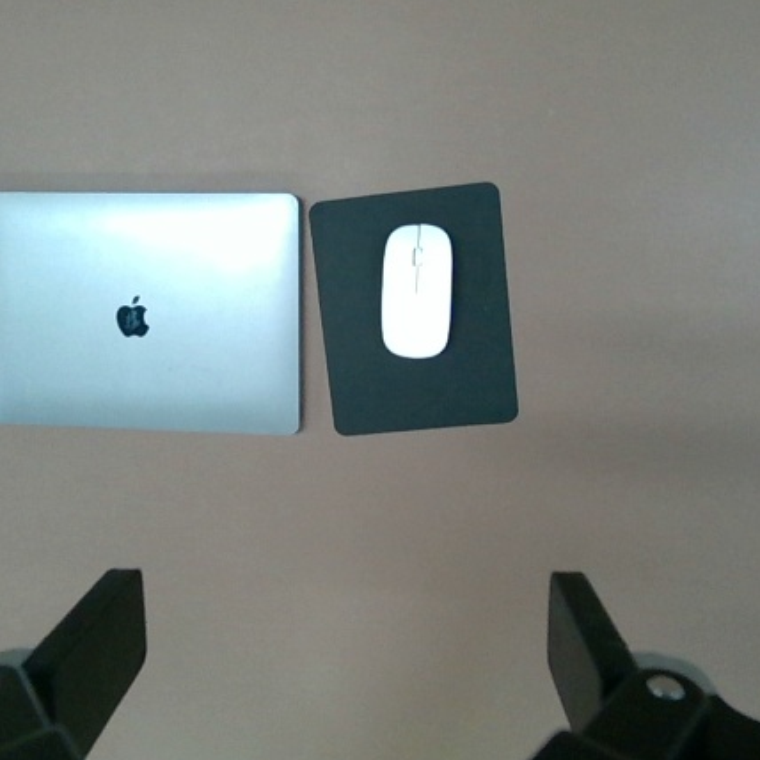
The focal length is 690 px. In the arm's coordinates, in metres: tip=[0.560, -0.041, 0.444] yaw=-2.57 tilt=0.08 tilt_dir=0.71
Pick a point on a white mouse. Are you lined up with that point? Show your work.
White mouse: pixel (416, 254)
Going straight down, the gripper lands at: (417, 366)
Offset right in the image ≈ 0.001 m
Offset up in the image ≈ 0.097 m
Image right, in the arm's axes = (cos(yaw), sin(yaw)) = (cos(-2.57), sin(-2.57)) = (-0.841, -0.541)
Image up, in the arm's axes = (-sin(yaw), cos(yaw)) = (0.541, -0.841)
Move = offset right × image right + offset up × image up = 0.001 × (-0.841, -0.541) + 0.097 × (0.541, -0.841) = (0.052, -0.082) m
Target = tip + move = (0.560, -0.041) + (0.052, -0.082) = (0.612, -0.123) m
Length of the move = √(0.052² + (-0.082)²) = 0.097 m
Lined up (within 0.02 m)? 0.097 ≥ 0.02, so no
